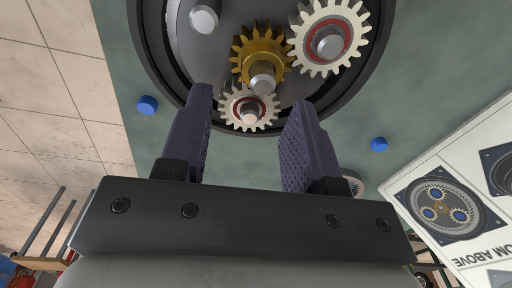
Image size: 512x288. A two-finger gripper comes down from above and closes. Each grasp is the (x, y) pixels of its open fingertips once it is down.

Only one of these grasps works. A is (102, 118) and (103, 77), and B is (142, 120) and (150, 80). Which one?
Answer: B

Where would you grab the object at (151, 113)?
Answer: [[128, 93], [168, 111]]

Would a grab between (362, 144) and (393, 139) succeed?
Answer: Yes

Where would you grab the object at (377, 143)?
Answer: [[362, 148], [395, 135]]

